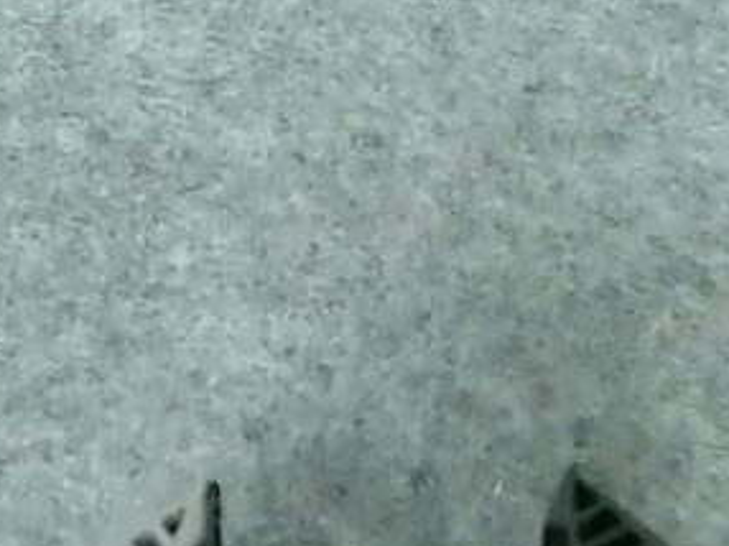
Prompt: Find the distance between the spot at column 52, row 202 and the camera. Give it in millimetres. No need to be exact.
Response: ~186 millimeters

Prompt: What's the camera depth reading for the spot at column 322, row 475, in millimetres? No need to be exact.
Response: ~178 millimeters

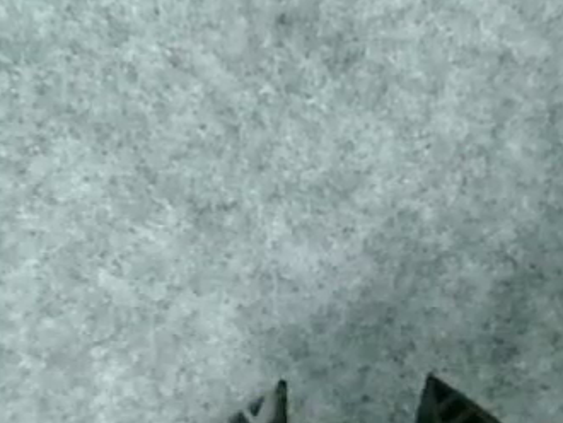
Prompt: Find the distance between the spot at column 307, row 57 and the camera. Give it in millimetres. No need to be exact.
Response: ~129 millimeters

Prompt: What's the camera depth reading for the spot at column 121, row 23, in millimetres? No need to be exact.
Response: ~128 millimeters

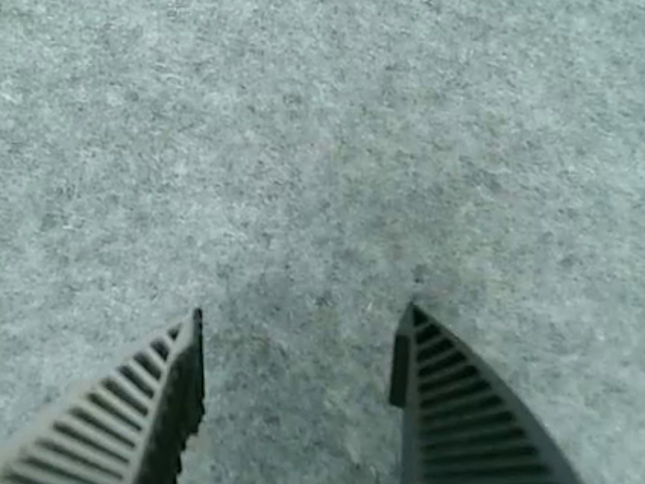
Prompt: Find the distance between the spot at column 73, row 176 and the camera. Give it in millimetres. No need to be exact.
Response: ~179 millimeters

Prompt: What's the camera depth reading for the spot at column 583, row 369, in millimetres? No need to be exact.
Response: ~188 millimeters

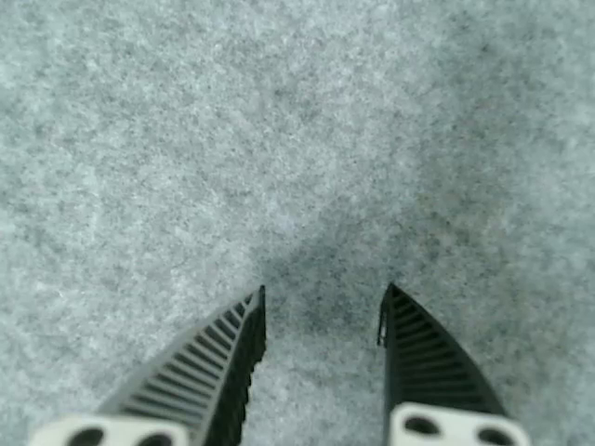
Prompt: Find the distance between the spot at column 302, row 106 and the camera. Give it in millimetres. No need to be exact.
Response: ~128 millimeters

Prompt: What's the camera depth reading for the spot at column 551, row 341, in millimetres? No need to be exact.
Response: ~144 millimeters

